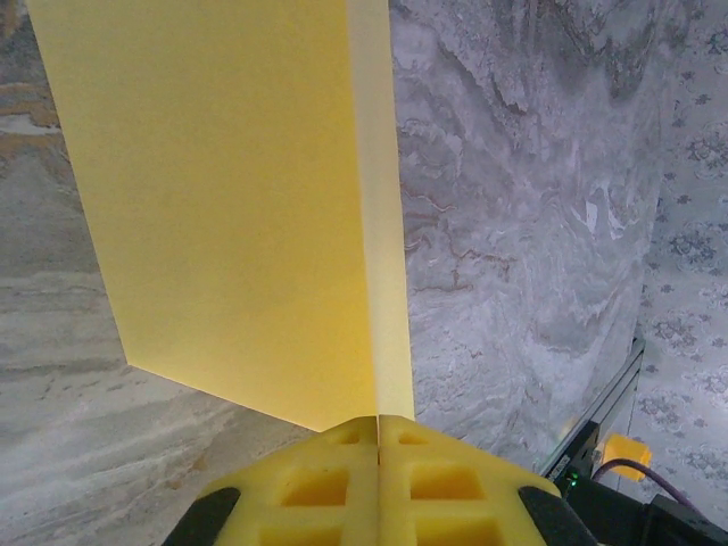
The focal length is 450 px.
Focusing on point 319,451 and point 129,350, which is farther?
point 129,350

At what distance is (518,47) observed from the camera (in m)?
0.20

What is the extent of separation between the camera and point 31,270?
0.281 feet

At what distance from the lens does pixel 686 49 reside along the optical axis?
0.49 m

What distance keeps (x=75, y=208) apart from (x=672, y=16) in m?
0.49

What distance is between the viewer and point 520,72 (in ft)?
0.69

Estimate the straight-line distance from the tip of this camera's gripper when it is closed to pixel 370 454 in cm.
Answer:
2.0

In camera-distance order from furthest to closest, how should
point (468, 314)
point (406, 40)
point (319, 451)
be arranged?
point (468, 314) → point (406, 40) → point (319, 451)

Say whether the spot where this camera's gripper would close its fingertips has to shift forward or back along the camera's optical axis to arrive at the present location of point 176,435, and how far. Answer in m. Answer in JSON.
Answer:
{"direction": "forward", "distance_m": 0.023}

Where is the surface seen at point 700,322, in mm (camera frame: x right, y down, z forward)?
(405, 60, 540)

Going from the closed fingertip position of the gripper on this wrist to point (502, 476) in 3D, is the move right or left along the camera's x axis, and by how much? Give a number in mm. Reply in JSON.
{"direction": "right", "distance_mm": 18}

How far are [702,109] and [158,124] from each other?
0.61m

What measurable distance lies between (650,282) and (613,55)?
1.205 ft

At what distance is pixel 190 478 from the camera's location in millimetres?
121

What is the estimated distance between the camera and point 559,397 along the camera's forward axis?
359mm

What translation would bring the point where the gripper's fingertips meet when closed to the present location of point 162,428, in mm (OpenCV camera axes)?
(-54, 4, 19)

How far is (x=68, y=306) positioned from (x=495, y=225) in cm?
18.3

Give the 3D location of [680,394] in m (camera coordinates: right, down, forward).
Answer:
(0.405, 0.157, 0.574)

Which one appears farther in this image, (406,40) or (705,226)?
(705,226)

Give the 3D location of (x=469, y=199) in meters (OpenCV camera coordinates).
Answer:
(0.044, -0.033, 0.199)

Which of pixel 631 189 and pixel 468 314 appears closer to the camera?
pixel 468 314

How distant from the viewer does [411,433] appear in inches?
3.19

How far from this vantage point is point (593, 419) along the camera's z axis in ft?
1.50

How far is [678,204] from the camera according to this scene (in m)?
0.53

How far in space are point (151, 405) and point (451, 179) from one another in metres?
0.14

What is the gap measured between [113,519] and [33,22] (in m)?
0.11

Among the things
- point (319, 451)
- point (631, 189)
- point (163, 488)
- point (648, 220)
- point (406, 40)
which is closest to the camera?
point (319, 451)
